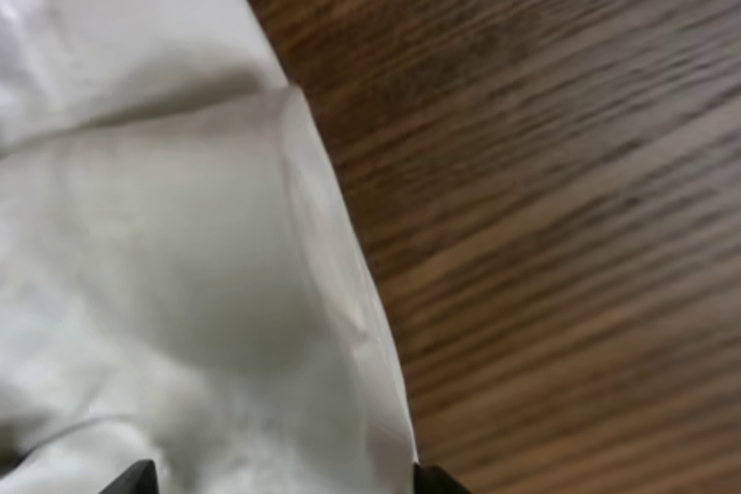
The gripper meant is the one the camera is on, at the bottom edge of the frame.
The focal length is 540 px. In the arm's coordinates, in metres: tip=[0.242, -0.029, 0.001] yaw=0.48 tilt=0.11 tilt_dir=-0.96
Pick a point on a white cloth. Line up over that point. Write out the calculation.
White cloth: pixel (123, 278)
Going straight down, the gripper lands at: (294, 457)
Error right in the image ~ -0.026 m
Error up in the image ~ 0.038 m
Image right, in the arm's axes = (cos(yaw), sin(yaw)) = (cos(0.48), sin(0.48)) = (0.887, 0.462)
Image up, in the arm's axes = (-sin(yaw), cos(yaw)) = (-0.462, 0.887)
Move = error right * image right + error up * image up = -0.026 * (0.887, 0.462) + 0.038 * (-0.462, 0.887) = (-0.041, 0.022) m
New position = tip + move = (0.242, -0.029) + (-0.041, 0.022) = (0.201, -0.007) m
Length of the move = sqrt((-0.041)**2 + 0.022**2) = 0.047 m
Lined up to begin with (within 0.02 m)? 0.047 >= 0.02, so no
